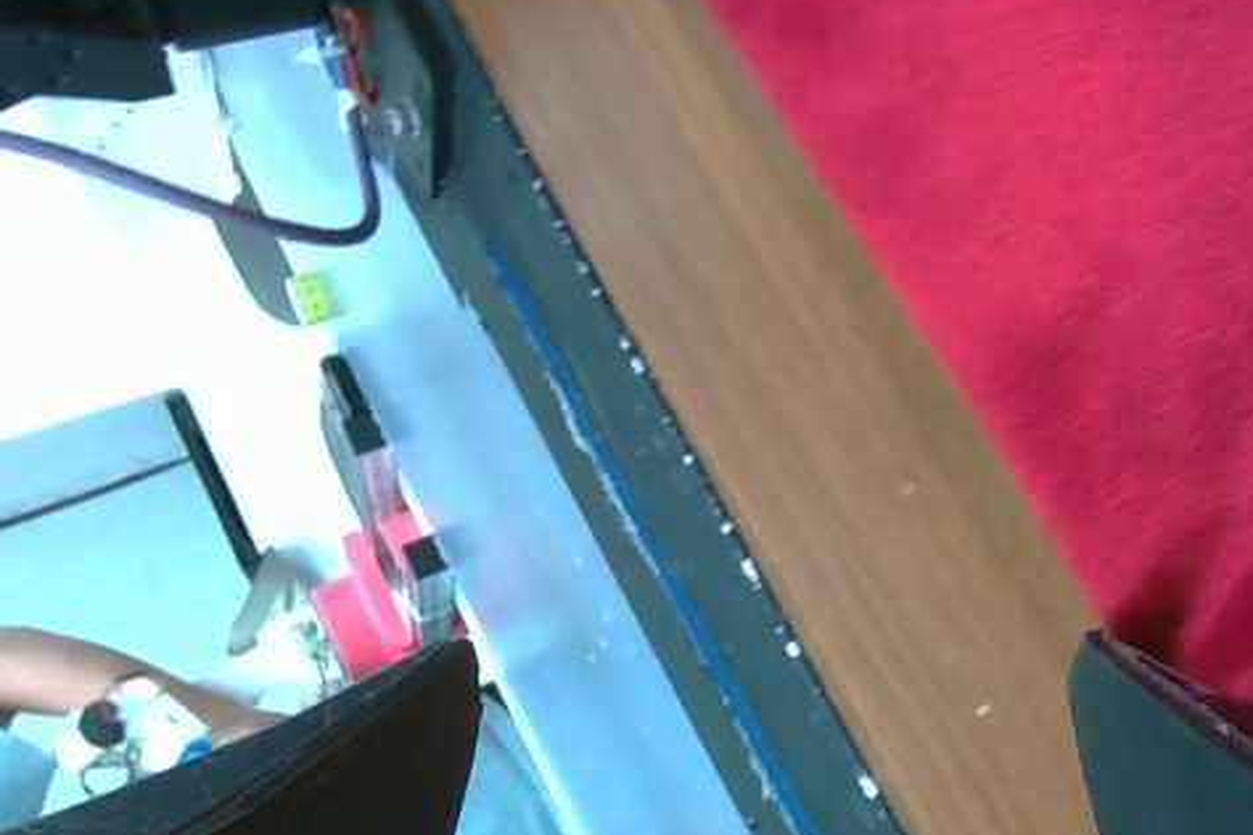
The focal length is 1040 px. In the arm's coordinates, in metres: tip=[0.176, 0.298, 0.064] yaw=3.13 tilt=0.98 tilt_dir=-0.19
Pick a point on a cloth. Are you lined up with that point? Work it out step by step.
Cloth: at (1222, 170)
Going straight down, the gripper lands at: (1045, 517)
Gap right in the image ≈ 0.017 m
Gap up in the image ≈ 0.066 m
Image right, in the arm's axes = (cos(yaw), sin(yaw)) = (cos(3.13), sin(3.13)) = (-1.000, 0.012)
Image up, in the arm's axes = (-sin(yaw), cos(yaw)) = (-0.012, -1.000)
Move = gap right × image right + gap up × image up = 0.017 × (-1.000, 0.012) + 0.066 × (-0.012, -1.000) = (-0.018, -0.066) m
New position = tip + move = (0.176, 0.298) + (-0.018, -0.066) = (0.158, 0.232) m
Length of the move = √((-0.018)² + (-0.066)²) = 0.068 m
Lined up (within 0.02 m)? 0.068 ≥ 0.02, so no
